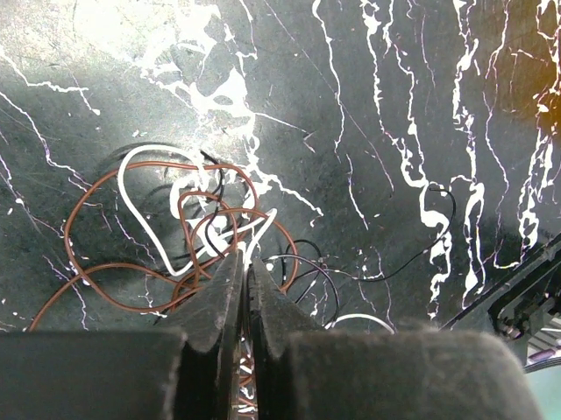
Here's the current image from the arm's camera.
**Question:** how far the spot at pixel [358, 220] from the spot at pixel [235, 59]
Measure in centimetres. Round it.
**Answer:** 12 centimetres

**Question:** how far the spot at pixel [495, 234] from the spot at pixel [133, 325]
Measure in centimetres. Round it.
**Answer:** 29 centimetres

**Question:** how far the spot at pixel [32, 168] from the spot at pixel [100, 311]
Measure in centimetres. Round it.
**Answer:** 7 centimetres

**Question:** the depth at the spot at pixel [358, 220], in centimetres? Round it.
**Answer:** 24 centimetres

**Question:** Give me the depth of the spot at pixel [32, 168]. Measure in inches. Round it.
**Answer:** 6 inches

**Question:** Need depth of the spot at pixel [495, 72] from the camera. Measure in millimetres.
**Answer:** 266 millimetres

